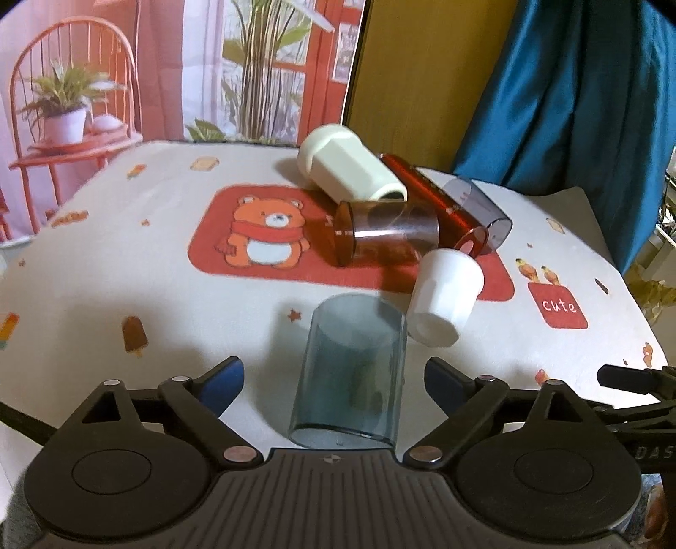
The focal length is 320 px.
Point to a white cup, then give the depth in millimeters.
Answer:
(444, 298), 239 millimeters

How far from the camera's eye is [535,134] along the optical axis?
1.481 ft

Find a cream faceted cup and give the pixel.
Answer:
[351, 175]

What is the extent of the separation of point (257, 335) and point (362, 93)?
0.614 m

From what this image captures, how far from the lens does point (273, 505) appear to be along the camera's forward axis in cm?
4.5

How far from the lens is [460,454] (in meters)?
0.061

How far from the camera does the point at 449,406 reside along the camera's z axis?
11.8 cm

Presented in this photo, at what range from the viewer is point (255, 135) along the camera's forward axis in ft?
2.204

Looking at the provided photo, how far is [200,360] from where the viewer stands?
8.70 inches

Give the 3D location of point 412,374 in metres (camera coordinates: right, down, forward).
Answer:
(0.065, 0.072, 0.244)

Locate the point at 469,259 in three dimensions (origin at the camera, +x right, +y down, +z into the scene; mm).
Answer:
(118, -22, 255)

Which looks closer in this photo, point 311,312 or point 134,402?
point 134,402

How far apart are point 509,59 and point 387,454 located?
1.962 ft

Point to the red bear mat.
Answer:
(262, 237)

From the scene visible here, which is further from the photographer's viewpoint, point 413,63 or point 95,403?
point 413,63

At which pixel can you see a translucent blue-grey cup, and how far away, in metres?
(351, 376), 0.165 metres

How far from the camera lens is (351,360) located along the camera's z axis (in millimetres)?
171

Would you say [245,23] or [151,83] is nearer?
[245,23]

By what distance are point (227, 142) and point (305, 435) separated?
0.704 metres

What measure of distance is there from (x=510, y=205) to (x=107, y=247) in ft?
2.087

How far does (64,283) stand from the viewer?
9.37 inches
